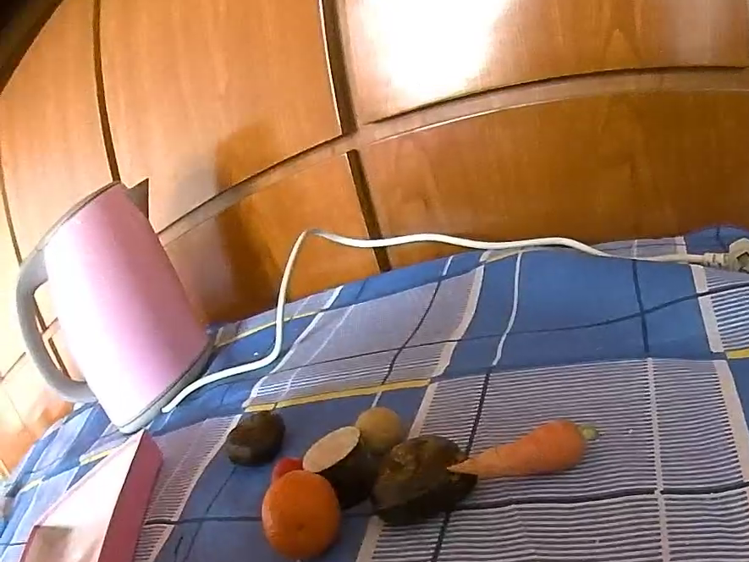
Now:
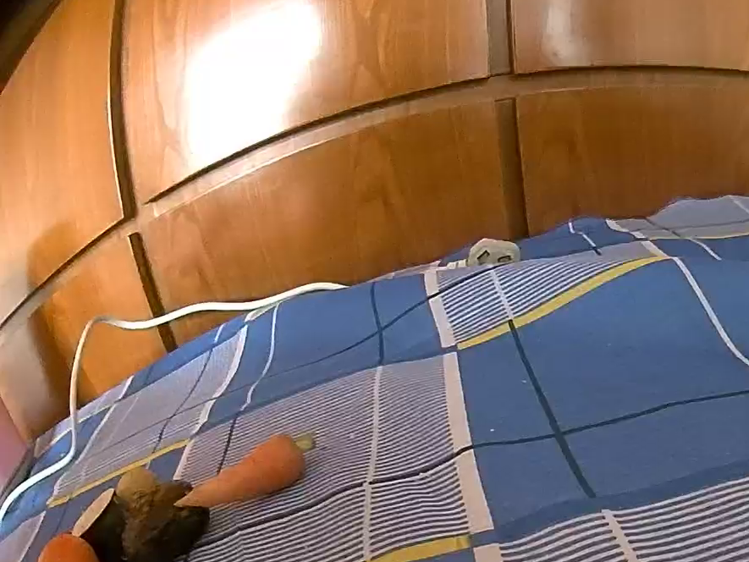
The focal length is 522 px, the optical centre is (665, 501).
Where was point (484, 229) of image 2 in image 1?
[727, 214]
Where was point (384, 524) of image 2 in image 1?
[682, 542]
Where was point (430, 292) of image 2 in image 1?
[699, 289]
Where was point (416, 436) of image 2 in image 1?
[700, 449]
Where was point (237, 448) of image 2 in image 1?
[493, 409]
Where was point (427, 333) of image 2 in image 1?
[693, 330]
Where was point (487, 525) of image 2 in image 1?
out of view
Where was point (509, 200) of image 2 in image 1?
out of view
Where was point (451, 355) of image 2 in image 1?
[722, 364]
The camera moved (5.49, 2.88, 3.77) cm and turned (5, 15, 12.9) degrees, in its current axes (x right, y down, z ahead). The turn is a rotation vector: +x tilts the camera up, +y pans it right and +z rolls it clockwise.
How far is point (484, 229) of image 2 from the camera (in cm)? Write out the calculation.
In image 1: (727, 214)
Lens distortion: too large to triangulate
Estimated depth ≈ 43.2 cm
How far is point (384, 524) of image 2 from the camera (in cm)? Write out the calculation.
In image 1: (682, 542)
Lens distortion: too large to triangulate
Estimated depth ≈ 16.0 cm
